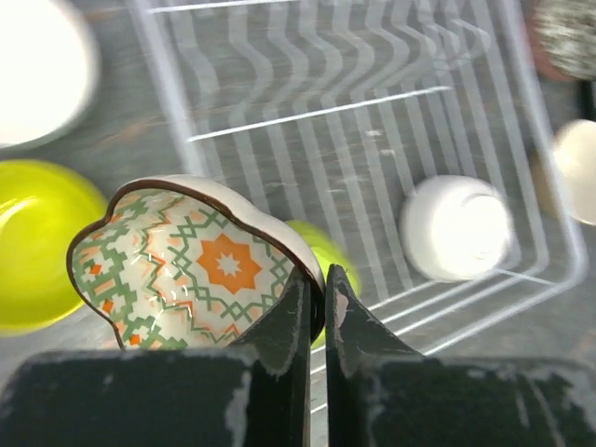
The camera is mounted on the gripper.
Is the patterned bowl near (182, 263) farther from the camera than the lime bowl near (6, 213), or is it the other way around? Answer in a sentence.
It would be the lime bowl.
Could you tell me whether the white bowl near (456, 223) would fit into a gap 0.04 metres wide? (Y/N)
N
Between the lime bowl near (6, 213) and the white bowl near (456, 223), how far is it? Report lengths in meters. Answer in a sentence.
They're about 0.361 metres apart.
